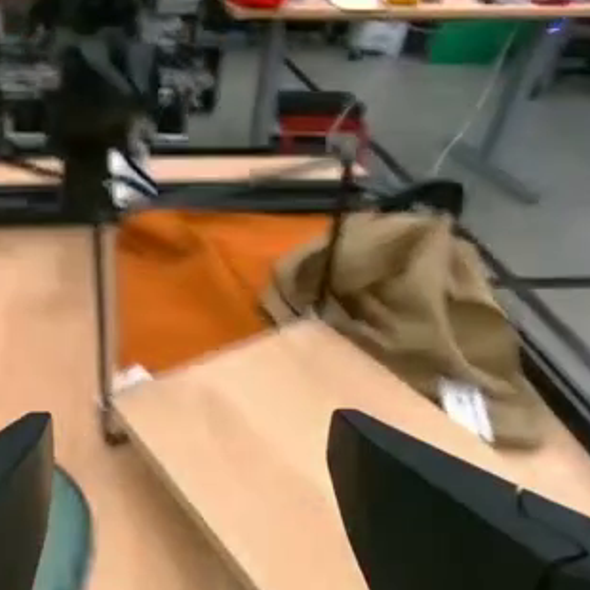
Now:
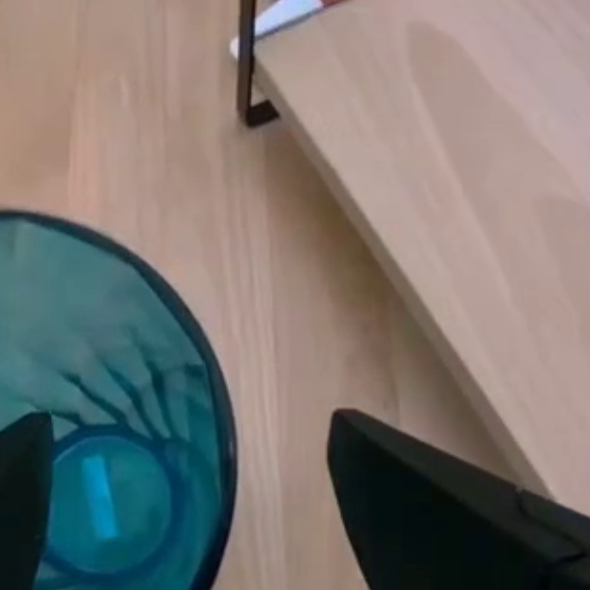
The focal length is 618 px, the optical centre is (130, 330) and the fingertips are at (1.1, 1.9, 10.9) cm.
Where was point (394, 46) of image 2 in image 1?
[193, 401]
